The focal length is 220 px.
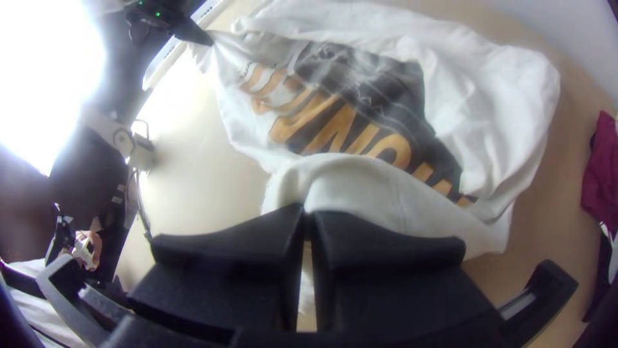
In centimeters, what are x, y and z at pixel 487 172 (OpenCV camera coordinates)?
(14.9, 2.1, 14.0)

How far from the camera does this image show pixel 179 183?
14.08 inches

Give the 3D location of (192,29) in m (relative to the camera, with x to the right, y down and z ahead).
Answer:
(-0.224, -0.226, 0.334)

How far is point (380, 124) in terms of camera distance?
24.7 cm

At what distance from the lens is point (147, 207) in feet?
1.251

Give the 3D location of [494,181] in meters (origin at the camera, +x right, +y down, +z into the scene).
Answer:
(0.155, 0.028, 0.136)

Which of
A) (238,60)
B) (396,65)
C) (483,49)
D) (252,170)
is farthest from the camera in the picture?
(238,60)

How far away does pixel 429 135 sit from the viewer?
20.7 cm

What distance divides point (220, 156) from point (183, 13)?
0.299 m

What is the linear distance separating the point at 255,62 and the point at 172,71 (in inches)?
16.61

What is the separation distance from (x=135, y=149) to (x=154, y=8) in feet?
1.027

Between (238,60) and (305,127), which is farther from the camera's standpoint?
(238,60)

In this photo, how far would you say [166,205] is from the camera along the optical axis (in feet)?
1.164

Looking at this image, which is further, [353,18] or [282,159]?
[353,18]

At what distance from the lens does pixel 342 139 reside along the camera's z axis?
10.41 inches

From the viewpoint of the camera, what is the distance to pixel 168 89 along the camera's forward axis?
0.534 m

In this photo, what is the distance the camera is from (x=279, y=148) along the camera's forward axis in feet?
0.897

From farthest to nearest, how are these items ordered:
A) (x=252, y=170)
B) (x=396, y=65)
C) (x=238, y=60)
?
(x=238, y=60) > (x=252, y=170) > (x=396, y=65)

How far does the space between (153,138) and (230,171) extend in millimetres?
324

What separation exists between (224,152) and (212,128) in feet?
0.221

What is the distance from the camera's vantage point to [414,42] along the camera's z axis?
0.230 meters

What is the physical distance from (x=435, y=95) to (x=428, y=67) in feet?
0.117

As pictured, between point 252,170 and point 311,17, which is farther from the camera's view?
point 311,17
